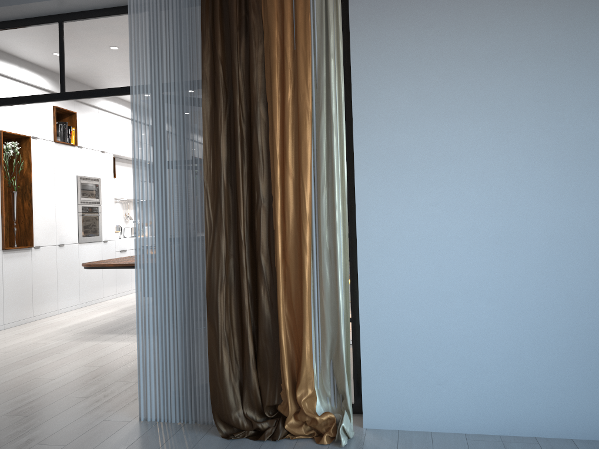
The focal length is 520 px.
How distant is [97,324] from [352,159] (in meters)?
4.56

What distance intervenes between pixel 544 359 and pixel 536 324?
0.63 feet

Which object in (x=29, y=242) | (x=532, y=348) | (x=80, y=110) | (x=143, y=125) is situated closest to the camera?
(x=532, y=348)

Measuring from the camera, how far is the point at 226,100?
3.02 meters

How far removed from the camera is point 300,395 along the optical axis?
9.51 ft

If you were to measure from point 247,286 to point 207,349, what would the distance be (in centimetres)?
50

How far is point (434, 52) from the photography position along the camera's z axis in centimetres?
290

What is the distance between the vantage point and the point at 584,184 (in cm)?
275

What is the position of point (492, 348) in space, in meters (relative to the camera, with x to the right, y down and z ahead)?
(1.05, 0.68, 2.87)

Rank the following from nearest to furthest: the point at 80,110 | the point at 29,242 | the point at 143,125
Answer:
1. the point at 143,125
2. the point at 29,242
3. the point at 80,110

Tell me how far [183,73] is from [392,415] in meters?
2.36

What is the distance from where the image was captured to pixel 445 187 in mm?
2899

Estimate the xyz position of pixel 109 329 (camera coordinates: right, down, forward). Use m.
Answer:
(-2.20, 1.22, 6.04)

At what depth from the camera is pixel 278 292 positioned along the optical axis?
2.93m

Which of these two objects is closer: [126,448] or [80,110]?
[126,448]

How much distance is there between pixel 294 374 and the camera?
9.82 ft

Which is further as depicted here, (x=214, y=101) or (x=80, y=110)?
(x=80, y=110)

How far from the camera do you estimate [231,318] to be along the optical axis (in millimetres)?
2999

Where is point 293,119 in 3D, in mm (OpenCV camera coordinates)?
(-37, -608, 2989)

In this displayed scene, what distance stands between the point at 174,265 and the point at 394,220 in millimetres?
1350

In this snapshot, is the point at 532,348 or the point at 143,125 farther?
the point at 143,125

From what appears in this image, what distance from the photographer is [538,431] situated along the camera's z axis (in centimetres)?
282

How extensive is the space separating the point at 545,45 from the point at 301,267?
5.84 feet
